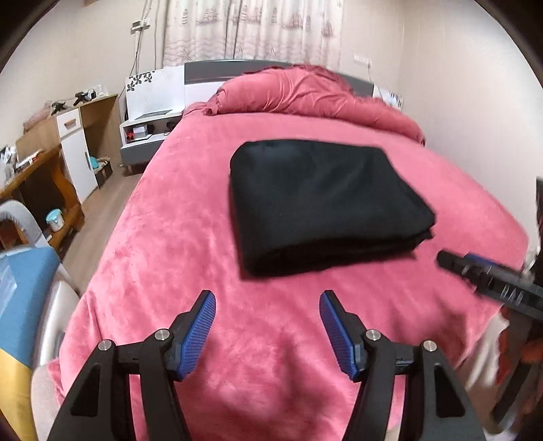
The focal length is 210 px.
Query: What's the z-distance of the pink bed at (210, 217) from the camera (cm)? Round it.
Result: 32 centimeters.
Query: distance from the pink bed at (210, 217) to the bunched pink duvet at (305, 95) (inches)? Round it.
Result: 44 inches.
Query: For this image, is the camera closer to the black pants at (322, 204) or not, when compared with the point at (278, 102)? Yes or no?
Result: Yes.
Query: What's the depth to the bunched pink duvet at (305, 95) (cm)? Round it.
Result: 102 centimeters.
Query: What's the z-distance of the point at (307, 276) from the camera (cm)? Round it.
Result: 25 centimeters.
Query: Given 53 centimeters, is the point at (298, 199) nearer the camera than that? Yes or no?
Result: Yes.
